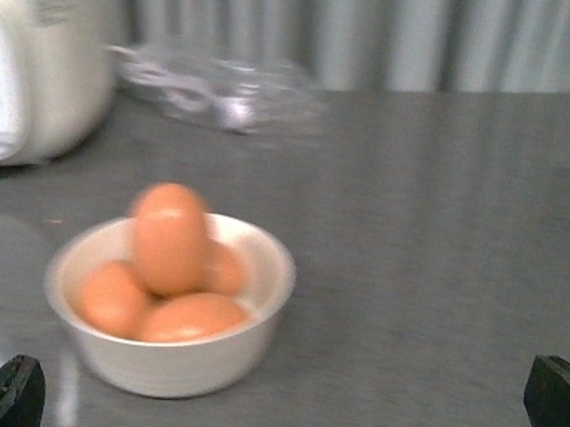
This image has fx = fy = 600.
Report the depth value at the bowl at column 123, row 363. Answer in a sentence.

The depth is 0.263 meters.

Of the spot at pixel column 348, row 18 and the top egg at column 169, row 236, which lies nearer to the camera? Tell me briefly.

The top egg at column 169, row 236.

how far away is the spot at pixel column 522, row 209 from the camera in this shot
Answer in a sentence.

It's 0.482 meters away.

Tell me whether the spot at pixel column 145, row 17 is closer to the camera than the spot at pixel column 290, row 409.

No.

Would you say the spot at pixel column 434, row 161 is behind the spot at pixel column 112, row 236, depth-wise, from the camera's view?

Yes.

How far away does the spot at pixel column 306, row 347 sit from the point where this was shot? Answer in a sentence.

The spot at pixel column 306, row 347 sits about 0.322 meters away.

